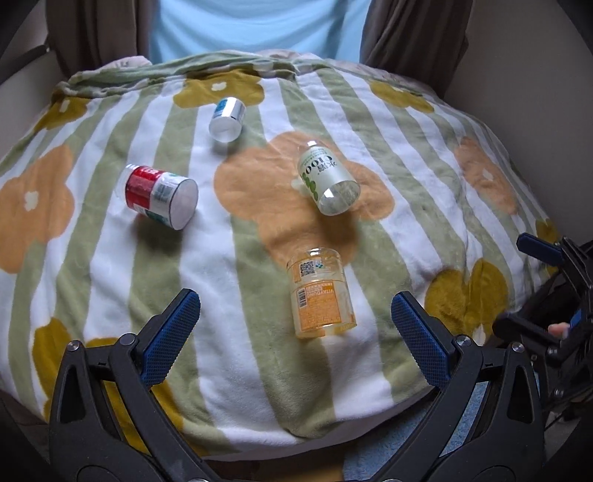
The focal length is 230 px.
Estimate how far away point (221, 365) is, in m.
0.194
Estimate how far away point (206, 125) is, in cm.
41.8
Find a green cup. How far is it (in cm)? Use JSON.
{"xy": [328, 178], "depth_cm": 28.8}
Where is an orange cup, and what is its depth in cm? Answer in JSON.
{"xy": [321, 297], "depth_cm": 19.7}
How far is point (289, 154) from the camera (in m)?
0.397
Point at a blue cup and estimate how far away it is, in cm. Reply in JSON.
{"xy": [228, 119], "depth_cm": 36.1}
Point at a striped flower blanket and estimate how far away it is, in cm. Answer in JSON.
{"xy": [237, 282], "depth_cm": 24.8}
